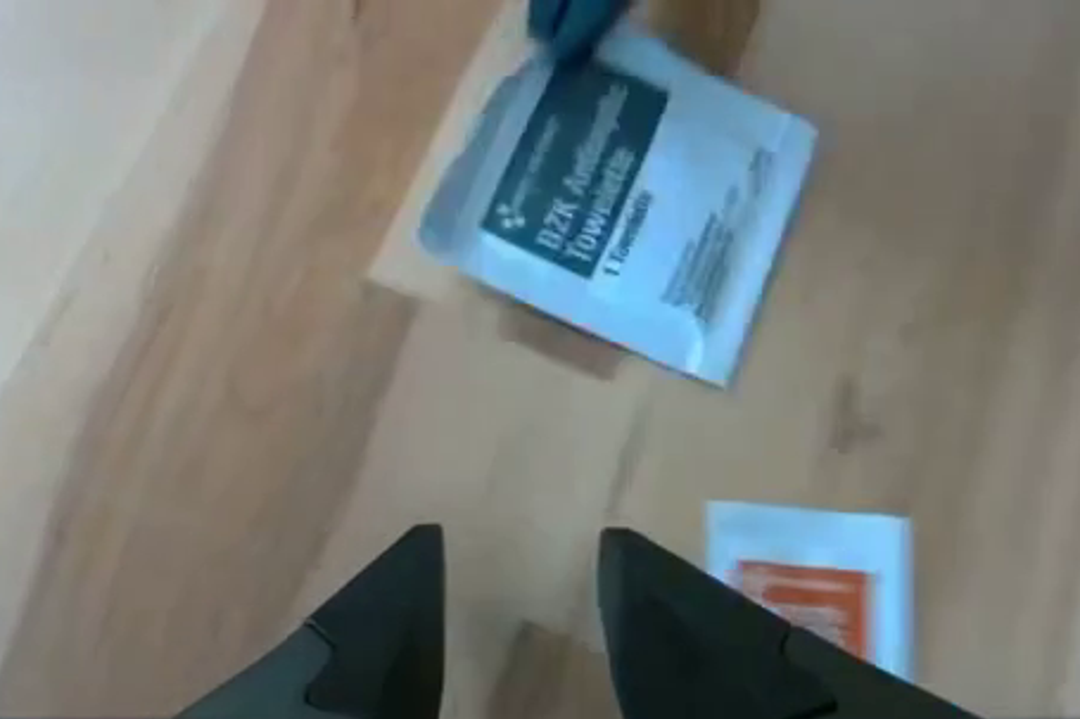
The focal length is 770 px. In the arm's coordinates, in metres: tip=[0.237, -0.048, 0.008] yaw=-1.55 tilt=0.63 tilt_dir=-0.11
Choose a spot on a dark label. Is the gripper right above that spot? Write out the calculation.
Dark label: at (587, 138)
Spot straight below the gripper: (526, 573)
Offset right in the image ≈ 0.010 m
Offset up in the image ≈ 0.071 m
Image right, in the arm's axes = (cos(yaw), sin(yaw)) = (cos(-1.55), sin(-1.55)) = (0.021, -1.000)
Image up, in the arm's axes = (-sin(yaw), cos(yaw)) = (1.000, 0.021)
Move = offset right × image right + offset up × image up = 0.010 × (0.021, -1.000) + 0.071 × (1.000, 0.021) = (0.071, -0.009) m
Goal = tip + move = (0.237, -0.048) + (0.071, -0.009) = (0.308, -0.057) m
Length of the move = √(0.071² + (-0.009)²) = 0.072 m
Lined up (within 0.02 m)? 0.072 ≥ 0.02, so no
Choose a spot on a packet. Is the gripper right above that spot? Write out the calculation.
Packet: at (613, 202)
Spot straight below the gripper: (526, 573)
Offset right in the image ≈ 0.015 m
Offset up in the image ≈ 0.060 m
Image right, in the arm's axes = (cos(yaw), sin(yaw)) = (cos(-1.55), sin(-1.55)) = (0.021, -1.000)
Image up, in the arm's axes = (-sin(yaw), cos(yaw)) = (1.000, 0.021)
Move = offset right × image right + offset up × image up = 0.015 × (0.021, -1.000) + 0.060 × (1.000, 0.021) = (0.060, -0.014) m
Goal = tip + move = (0.237, -0.048) + (0.060, -0.014) = (0.297, -0.062) m
Length of the move = √(0.060² + (-0.014)²) = 0.062 m
Lined up (within 0.02 m)? 0.062 ≥ 0.02, so no
